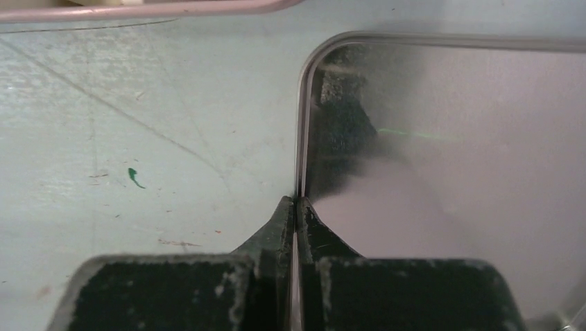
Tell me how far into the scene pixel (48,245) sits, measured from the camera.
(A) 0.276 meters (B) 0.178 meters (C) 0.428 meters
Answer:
(B) 0.178 meters
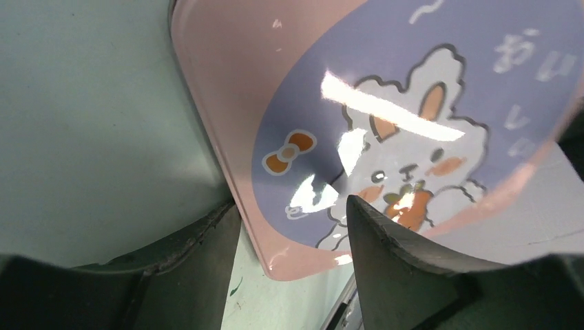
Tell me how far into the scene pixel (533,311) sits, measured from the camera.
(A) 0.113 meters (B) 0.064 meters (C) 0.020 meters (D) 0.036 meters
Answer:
(D) 0.036 meters
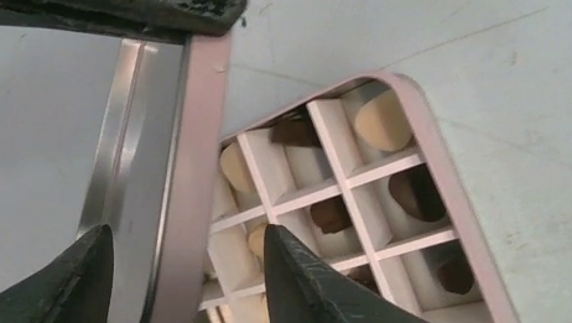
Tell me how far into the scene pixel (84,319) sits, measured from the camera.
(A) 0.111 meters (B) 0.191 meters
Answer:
(A) 0.111 meters
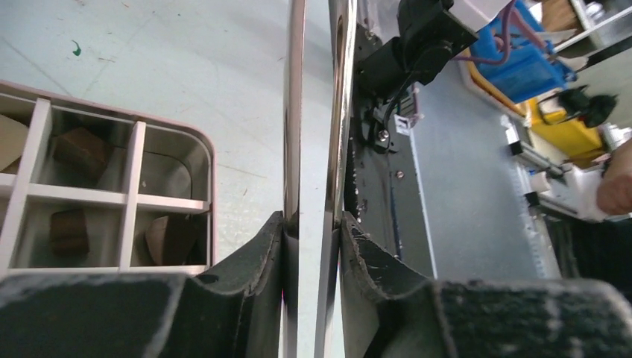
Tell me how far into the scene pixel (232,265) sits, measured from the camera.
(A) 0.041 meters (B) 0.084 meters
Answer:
(B) 0.084 meters
